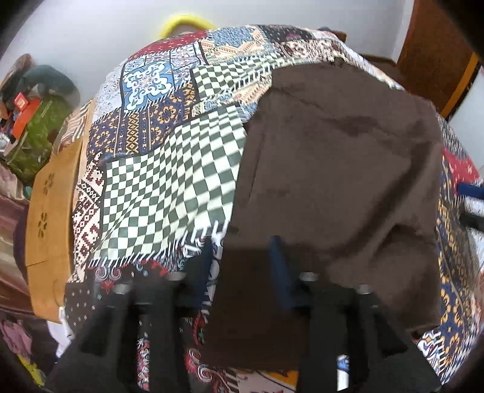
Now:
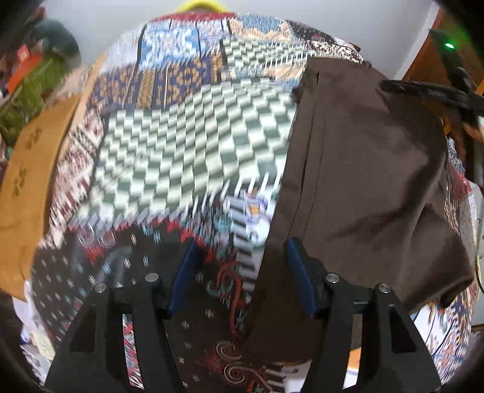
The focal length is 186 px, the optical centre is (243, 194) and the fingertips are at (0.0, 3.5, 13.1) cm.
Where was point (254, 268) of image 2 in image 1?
[209, 299]
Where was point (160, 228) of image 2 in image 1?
[147, 266]
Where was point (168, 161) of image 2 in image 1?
[153, 205]
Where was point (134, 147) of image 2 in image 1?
[129, 194]
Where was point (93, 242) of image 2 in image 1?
[106, 277]
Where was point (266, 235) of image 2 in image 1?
[216, 275]
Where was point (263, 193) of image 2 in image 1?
[213, 239]
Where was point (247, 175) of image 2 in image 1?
[201, 225]
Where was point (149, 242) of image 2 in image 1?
[141, 277]
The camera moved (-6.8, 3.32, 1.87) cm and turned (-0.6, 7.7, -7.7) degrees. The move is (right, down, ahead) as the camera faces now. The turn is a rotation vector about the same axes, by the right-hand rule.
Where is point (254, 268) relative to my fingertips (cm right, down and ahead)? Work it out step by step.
In image 1: (209, 299)
Lens distortion: too large to triangulate
Depth by eye ≈ 11.8 cm
Right of the camera ≈ 0.7 cm
Down from the camera ≈ 4.9 cm
From the fingertips = (right, down, depth) - fingertips = (0.7, 4.9, 11.8) - (0.0, 3.5, 13.1) = (0.7, 1.4, -1.3) cm
If I closed now, would that point be between the fingertips? maybe
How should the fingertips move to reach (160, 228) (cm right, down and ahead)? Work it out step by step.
In image 1: (147, 266)
Lens distortion: too large to triangulate
Depth by eye ≈ 13.6 cm
Right of the camera ≈ -6.6 cm
Down from the camera ≈ 2.6 cm
From the fingertips = (right, down, depth) - fingertips = (-6.6, 2.6, 13.6) - (0.0, 3.5, 13.1) = (-6.6, -0.9, 0.5) cm
If I closed now, would that point be between the fingertips? no
